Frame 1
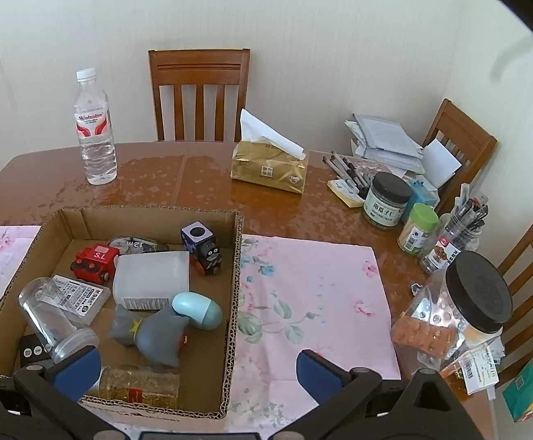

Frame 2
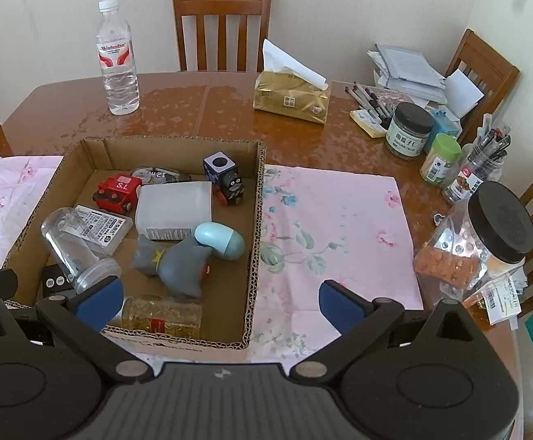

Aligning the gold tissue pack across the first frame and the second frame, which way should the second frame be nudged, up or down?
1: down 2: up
1

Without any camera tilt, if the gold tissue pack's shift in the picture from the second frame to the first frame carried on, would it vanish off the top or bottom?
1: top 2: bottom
2

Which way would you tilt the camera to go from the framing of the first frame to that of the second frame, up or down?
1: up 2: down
2

